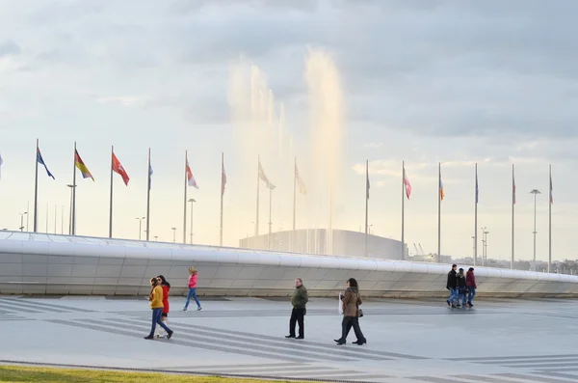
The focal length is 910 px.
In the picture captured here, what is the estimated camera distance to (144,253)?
33.9 meters

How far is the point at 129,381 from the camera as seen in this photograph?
13.2 meters

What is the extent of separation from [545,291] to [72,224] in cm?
2868

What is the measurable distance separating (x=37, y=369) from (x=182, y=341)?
5.97m

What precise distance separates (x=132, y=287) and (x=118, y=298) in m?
1.80

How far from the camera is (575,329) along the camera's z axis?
88.4ft

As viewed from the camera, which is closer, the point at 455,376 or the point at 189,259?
the point at 455,376

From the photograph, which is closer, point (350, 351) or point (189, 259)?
point (350, 351)

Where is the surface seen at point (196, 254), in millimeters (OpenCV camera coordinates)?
(-3579, 2410, 35094)

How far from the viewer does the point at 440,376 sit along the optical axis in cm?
1592

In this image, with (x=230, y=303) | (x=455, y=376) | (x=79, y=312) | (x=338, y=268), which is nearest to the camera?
(x=455, y=376)

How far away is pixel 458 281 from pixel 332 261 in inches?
255

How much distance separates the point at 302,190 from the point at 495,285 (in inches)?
756

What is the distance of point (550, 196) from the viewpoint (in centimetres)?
7038

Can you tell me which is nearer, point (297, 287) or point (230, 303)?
point (297, 287)

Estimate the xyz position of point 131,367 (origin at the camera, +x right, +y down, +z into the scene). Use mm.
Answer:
(-2740, 3050, 15859)

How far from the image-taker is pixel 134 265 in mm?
33875

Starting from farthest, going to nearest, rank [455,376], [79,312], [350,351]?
[79,312], [350,351], [455,376]

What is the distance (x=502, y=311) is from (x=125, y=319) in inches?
615

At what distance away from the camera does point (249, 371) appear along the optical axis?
622 inches

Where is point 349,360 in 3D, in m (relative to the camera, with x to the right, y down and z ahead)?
(1.19, 3.33, 18.03)

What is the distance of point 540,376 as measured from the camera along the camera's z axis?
16328 mm

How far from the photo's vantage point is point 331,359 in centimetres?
1816
